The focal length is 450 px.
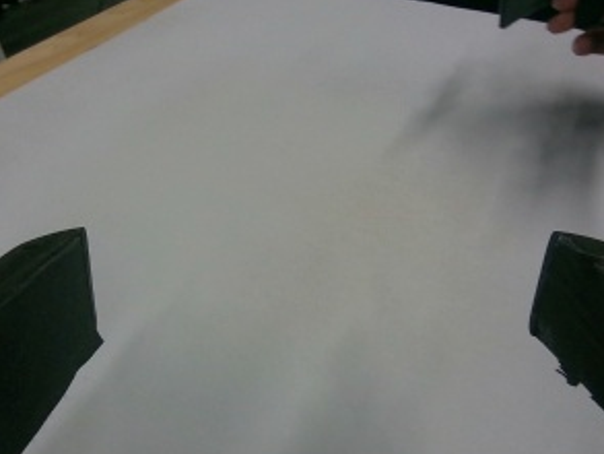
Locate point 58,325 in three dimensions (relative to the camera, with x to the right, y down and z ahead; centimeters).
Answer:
(-4.3, 1.7, 7.5)

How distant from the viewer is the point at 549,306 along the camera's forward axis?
87mm

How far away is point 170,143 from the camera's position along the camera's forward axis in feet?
1.10

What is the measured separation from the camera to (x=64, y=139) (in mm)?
333

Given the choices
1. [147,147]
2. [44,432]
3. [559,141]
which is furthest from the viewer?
[559,141]

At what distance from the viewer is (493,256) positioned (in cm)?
27.5

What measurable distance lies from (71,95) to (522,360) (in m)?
0.39

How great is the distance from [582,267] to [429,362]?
0.16 m

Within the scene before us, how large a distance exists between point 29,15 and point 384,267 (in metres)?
2.40

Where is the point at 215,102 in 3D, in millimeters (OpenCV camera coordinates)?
(-75, -107, 380)

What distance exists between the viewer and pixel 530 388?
0.22 meters

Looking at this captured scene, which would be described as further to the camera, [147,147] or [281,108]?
[281,108]

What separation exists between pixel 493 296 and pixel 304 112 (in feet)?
0.68

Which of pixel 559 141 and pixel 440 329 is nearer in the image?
pixel 440 329

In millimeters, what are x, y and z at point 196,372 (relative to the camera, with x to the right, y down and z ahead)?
(-51, 70, 212)

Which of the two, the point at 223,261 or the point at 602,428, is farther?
the point at 223,261

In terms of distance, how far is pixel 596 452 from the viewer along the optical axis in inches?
7.89

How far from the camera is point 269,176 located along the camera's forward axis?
31.5cm

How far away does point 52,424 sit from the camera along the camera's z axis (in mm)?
190

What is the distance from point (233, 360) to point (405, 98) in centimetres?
28.1

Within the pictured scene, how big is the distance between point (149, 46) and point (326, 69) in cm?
18.3

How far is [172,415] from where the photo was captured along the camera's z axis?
0.20 m

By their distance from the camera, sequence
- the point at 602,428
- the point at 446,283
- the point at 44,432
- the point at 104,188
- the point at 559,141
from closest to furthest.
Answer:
the point at 44,432 → the point at 602,428 → the point at 446,283 → the point at 104,188 → the point at 559,141
